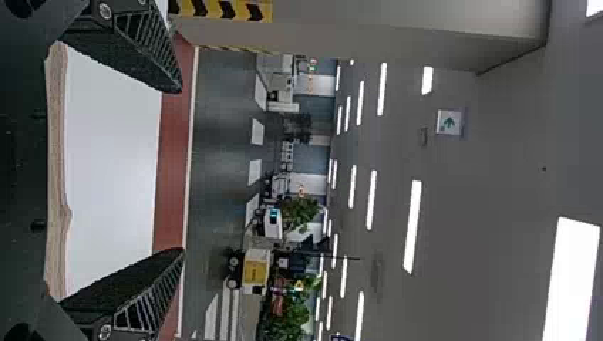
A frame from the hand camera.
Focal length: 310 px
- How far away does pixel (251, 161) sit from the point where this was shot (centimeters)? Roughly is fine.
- About 680 cm from the camera.
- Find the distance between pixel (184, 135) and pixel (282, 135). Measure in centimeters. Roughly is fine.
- Approximately 905 cm.
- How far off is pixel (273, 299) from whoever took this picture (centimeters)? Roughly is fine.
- It's roughly 1109 cm from the lens.
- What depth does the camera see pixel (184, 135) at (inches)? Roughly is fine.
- Pixel (184, 135) sits about 113 in away.
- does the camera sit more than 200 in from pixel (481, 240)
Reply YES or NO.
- NO
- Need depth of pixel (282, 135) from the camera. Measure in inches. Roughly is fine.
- Pixel (282, 135) sits about 467 in away.
